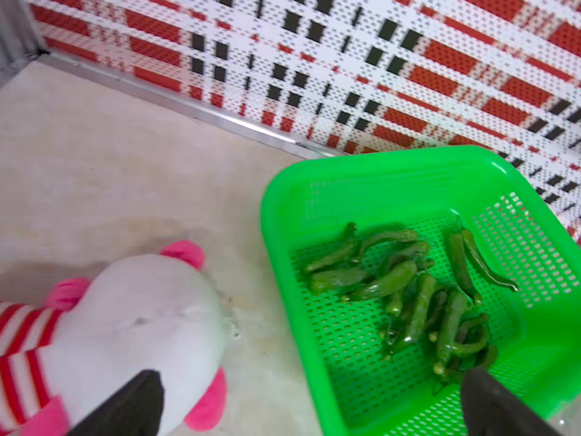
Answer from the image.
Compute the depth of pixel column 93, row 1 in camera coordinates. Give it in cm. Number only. 38.9
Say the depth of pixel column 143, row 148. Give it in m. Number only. 0.391
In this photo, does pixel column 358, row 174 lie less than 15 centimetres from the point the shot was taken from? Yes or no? No.
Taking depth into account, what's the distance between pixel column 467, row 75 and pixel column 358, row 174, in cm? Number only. 20.6
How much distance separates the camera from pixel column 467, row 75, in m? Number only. 0.384
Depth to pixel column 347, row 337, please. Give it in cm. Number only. 33.0
